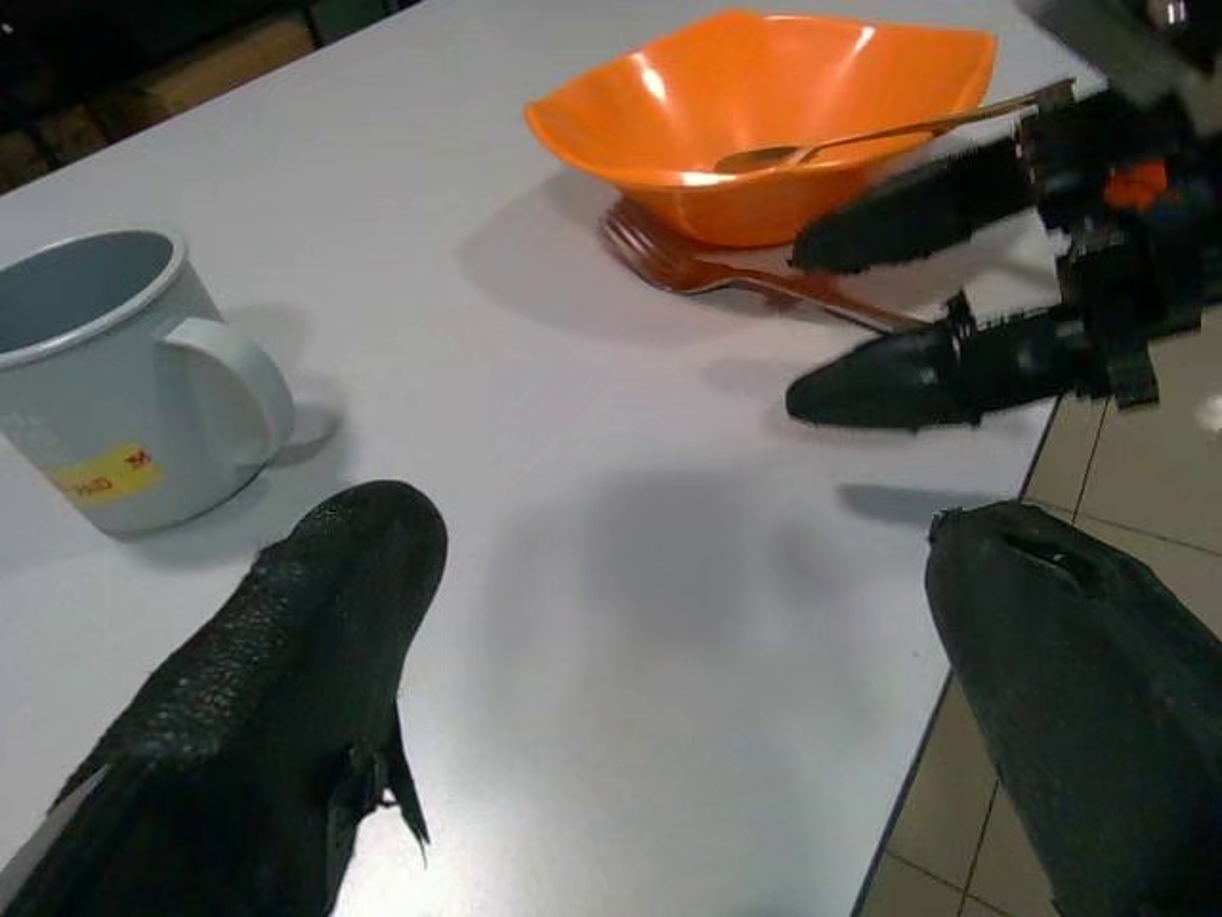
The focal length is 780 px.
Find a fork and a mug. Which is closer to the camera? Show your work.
Fork: at (659, 256), depth ≈ 33.9 cm
Mug: at (146, 405), depth ≈ 22.0 cm
Compare the depths: 22.0 < 33.9
Answer: mug
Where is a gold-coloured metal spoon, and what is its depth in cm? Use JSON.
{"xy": [1045, 96], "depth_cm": 19.3}
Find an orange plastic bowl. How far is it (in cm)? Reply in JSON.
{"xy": [739, 81], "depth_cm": 38.2}
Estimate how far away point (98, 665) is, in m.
0.229
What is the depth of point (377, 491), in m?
0.090
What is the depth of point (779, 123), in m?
0.378
